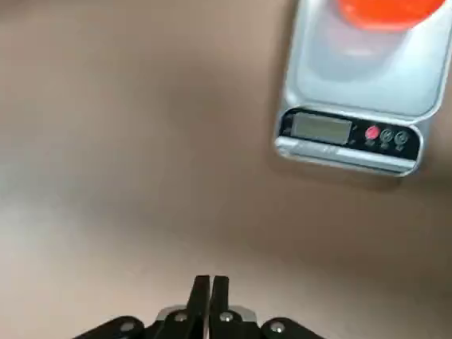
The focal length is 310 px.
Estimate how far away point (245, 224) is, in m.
0.34
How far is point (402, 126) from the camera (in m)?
0.30
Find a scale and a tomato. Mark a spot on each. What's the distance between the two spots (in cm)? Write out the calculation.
Scale: at (363, 91), depth ≈ 29.0 cm
Tomato: at (370, 12), depth ≈ 24.3 cm
Difference in the image plane ≈ 5.0 cm
Depth difference = 29.0 - 24.3 = 4.7 cm
Distance = √(difference in the image plane² + depth difference²) = √(5.0² + 4.7²) = 6.9 cm
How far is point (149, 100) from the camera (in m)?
0.34
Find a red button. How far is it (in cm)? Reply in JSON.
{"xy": [372, 133], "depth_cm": 30.7}
